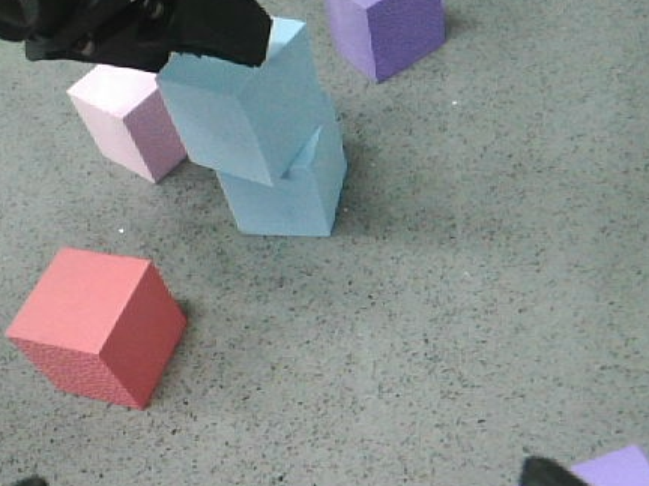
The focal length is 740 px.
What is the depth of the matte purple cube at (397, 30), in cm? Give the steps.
Actual size ≈ 8.0 cm
Opposite edges: (331, 30), (443, 30)
Size in pixels = 443 - 331 = 112 px
Depth = focal length * actual size / size in pixels = 740 * 8.0 / 112 = 52.9 cm
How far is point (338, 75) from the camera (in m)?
0.55
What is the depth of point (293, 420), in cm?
39.1
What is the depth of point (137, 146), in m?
0.50
